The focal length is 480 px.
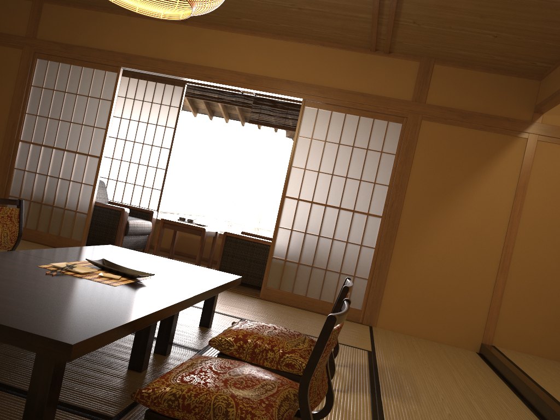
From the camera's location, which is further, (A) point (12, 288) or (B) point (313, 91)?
(B) point (313, 91)

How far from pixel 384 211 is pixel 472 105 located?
122cm

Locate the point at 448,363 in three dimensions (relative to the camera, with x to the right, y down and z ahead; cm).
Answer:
(127, 108, 366)

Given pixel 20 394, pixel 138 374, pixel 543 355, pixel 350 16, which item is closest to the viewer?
pixel 20 394

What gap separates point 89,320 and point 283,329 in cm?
148

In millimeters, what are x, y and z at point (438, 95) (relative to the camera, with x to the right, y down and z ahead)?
(1434, -1121, 4392)

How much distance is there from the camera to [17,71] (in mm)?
5090

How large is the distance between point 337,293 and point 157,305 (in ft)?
18.1

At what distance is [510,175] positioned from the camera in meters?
4.28

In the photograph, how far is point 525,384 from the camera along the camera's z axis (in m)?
3.15

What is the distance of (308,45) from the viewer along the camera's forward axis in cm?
459

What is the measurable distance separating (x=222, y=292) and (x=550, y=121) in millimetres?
3288

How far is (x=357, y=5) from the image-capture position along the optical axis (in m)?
3.67

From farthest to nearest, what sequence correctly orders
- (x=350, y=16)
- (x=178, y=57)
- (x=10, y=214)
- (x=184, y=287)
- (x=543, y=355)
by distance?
(x=178, y=57) > (x=543, y=355) > (x=350, y=16) > (x=10, y=214) > (x=184, y=287)

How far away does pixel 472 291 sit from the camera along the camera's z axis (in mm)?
4314

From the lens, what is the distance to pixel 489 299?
14.1ft

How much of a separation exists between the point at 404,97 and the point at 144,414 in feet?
11.8

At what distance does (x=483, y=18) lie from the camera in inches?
136

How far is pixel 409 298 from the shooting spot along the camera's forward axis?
4.40 metres

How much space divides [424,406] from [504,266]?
2151mm

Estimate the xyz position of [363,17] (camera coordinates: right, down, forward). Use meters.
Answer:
(0.66, -1.61, 3.86)

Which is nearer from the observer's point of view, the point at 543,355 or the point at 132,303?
the point at 132,303
